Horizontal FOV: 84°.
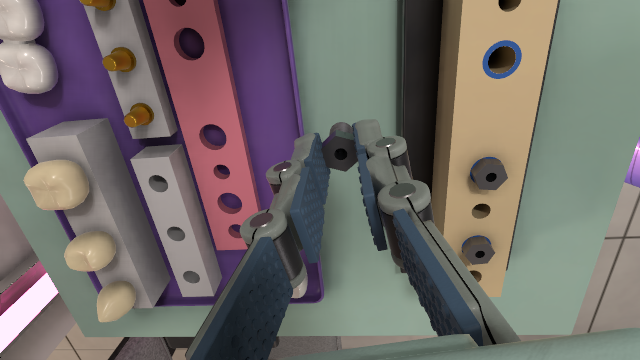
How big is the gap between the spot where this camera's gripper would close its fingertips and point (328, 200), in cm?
15.1

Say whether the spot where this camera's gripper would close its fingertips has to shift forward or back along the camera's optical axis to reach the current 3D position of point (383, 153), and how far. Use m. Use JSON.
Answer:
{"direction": "back", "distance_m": 0.031}

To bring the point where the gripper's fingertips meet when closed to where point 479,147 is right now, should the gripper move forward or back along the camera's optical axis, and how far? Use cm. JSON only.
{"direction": "forward", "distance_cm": 5.5}

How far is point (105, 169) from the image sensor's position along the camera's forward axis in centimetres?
28.5

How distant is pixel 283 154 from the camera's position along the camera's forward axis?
29.6cm

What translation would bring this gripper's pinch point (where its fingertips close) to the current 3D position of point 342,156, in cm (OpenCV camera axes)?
(0.2, -0.5, 1.7)

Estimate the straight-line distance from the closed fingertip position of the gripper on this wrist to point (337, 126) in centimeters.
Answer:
3.7

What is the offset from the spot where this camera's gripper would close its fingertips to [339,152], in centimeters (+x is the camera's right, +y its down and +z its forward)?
(0.1, -0.8, 2.1)

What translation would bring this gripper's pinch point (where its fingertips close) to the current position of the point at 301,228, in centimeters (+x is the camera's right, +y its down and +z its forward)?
(-1.6, 2.4, -4.7)

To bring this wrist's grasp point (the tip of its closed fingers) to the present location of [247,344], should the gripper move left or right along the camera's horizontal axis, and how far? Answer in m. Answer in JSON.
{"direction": "left", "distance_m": 0.029}

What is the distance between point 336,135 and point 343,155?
1.4cm

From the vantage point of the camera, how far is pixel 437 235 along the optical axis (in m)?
0.099

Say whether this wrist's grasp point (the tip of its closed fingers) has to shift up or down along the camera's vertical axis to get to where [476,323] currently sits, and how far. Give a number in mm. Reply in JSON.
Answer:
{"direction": "down", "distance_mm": 33}

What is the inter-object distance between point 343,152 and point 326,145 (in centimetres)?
1.5

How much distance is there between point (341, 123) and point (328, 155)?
0.099 feet

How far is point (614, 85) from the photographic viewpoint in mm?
257

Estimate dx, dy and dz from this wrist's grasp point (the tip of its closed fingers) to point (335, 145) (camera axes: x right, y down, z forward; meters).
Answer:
(-0.002, -0.010, 0.009)

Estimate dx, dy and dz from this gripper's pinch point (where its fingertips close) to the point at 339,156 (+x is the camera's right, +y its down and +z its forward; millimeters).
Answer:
(0, -5, 17)

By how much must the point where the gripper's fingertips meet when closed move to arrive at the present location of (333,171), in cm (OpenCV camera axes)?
(0.2, 0.0, 13.5)

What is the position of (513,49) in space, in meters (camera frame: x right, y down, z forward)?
(0.107, -0.072, 0.197)
